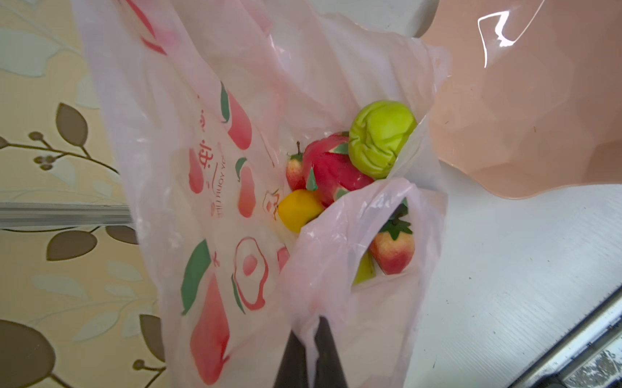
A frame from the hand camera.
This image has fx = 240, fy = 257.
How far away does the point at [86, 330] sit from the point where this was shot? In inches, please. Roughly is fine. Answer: Around 15 inches.
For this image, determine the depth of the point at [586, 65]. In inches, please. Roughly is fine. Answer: Around 10 inches.
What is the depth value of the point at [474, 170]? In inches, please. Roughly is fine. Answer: Around 11 inches.
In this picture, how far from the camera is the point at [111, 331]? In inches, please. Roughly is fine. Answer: Around 16 inches.
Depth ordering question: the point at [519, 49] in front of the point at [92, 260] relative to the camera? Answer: Yes.
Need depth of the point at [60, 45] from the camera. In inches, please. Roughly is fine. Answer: Around 15 inches.
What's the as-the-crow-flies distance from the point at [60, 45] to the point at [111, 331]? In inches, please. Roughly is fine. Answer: Around 17 inches.
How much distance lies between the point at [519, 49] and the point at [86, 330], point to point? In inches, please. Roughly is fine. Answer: Around 28 inches.
